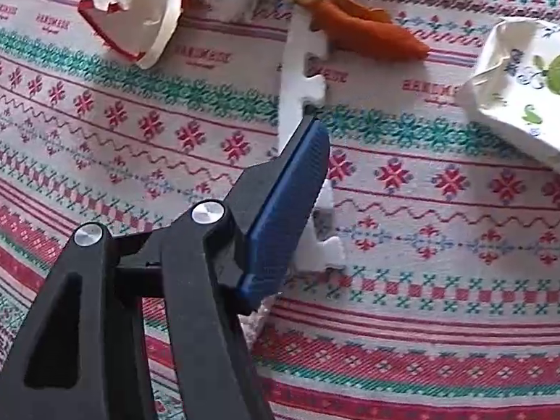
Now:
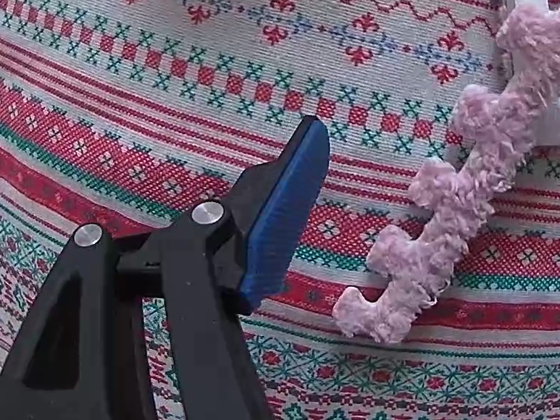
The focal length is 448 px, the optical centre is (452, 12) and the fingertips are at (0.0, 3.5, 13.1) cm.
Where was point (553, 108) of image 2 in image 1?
[312, 246]
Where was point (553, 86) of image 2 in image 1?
[314, 230]
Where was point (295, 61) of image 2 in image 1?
[164, 210]
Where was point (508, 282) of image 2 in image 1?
[309, 373]
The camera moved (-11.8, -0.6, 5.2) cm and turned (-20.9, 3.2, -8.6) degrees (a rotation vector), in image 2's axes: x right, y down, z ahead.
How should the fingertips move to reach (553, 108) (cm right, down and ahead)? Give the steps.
In image 1: (312, 246)
Lens distortion: too large to triangulate
Depth by eye ≈ 14.5 cm
Right of the camera ≈ 3.4 cm
Down from the camera ≈ 3.2 cm
Offset = (right, down, depth) − fingertips = (3.4, 3.2, 14.5) − (0.0, 3.5, 13.1) = (3.4, -0.3, 1.4) cm
Would closing now pinch that exact spot? maybe
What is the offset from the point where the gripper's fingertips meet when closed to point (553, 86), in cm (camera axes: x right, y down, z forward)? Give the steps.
In image 1: (314, 230)
Lens distortion: too large to triangulate
Depth by eye ≈ 13.7 cm
Right of the camera = (x − centre x) × depth / focal length = (553 − 452) × 13.7 / 448 = 3.1 cm
Down from the camera = (y − centre y) × depth / focal length = (86 − 12) × 13.7 / 448 = 2.3 cm
Offset = (right, down, depth) − fingertips = (3.1, 2.3, 13.7) − (0.0, 3.5, 13.1) = (3.1, -1.2, 0.6) cm
Would closing now pinch that exact spot? maybe
